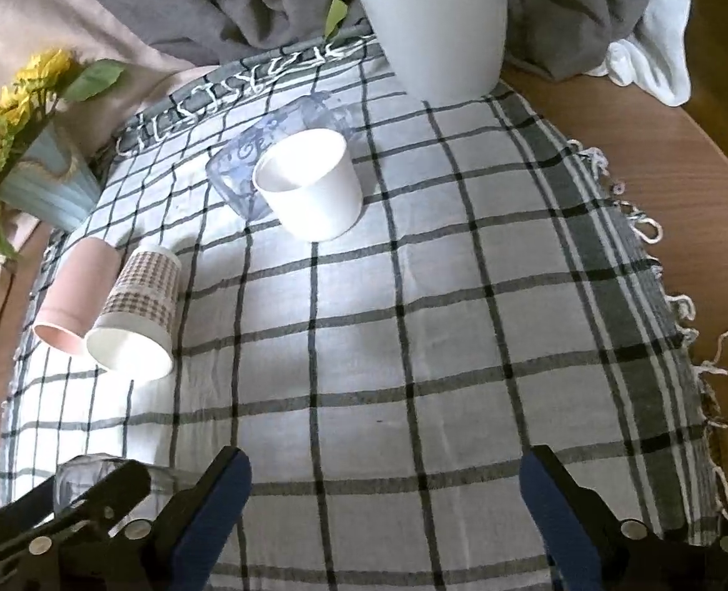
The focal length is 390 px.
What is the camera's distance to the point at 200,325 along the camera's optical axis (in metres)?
0.284

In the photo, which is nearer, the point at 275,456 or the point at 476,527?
the point at 476,527

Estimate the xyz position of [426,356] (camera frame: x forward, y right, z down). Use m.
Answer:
(0.222, 0.037, 0.036)

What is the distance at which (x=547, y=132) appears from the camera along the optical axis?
284 millimetres

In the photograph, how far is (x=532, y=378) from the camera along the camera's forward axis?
0.646 ft

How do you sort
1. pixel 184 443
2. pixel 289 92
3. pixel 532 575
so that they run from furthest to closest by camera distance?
pixel 289 92
pixel 184 443
pixel 532 575

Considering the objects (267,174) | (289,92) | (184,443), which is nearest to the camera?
(184,443)

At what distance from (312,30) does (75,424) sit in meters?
0.538

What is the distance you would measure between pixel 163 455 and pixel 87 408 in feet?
0.407

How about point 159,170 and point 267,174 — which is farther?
point 159,170

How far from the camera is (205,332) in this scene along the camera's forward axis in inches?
11.01

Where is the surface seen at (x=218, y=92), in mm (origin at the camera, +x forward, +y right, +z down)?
(477, -212, -300)

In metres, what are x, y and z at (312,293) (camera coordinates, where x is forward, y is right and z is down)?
(0.269, -0.036, -0.001)

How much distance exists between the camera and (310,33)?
43.1 cm

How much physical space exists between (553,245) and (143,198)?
1.515 feet

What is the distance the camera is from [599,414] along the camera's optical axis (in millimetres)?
175

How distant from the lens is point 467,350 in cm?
21.6

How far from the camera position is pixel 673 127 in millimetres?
278

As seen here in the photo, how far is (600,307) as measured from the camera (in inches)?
8.05

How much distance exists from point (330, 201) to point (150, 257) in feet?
0.508

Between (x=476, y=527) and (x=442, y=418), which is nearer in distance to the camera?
(x=476, y=527)

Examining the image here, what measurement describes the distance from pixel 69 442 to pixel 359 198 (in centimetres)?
34.8

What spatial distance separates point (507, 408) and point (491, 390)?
0.045 ft
